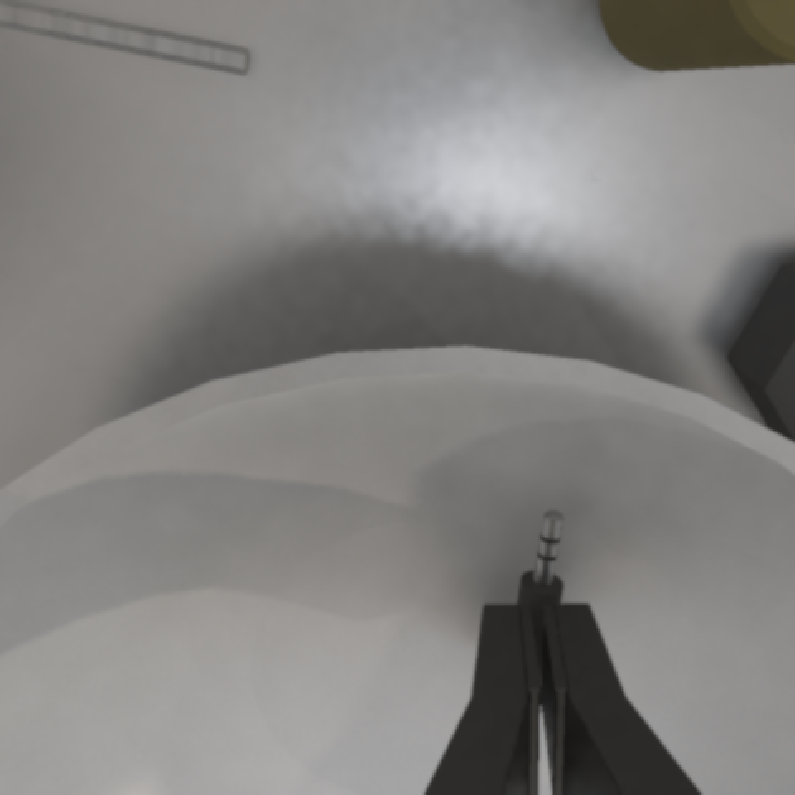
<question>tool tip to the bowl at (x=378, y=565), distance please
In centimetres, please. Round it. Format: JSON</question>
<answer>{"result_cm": 3}</answer>
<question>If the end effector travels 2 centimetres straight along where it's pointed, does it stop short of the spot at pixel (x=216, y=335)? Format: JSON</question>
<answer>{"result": false}</answer>
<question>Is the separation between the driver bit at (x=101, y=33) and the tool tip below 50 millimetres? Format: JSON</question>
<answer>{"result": false}</answer>
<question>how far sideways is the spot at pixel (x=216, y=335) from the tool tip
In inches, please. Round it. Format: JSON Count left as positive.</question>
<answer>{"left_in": 2}</answer>
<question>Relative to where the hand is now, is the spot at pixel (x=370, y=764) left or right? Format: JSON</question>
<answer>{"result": "left"}</answer>
